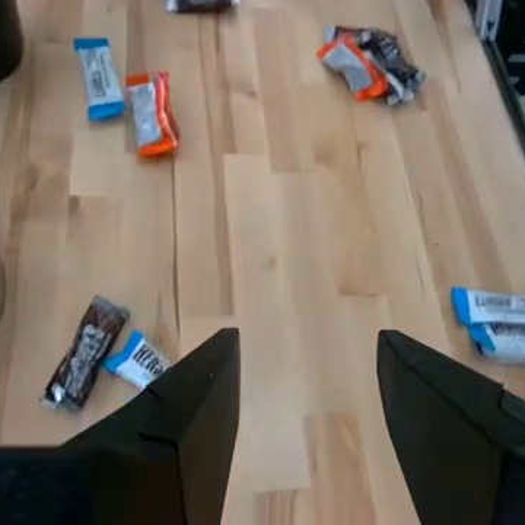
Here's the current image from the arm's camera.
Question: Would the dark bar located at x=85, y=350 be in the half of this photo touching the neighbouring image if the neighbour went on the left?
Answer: yes

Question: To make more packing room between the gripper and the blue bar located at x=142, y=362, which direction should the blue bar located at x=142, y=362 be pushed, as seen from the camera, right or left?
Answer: left

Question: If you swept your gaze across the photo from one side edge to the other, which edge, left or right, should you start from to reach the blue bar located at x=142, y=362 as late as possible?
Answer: right

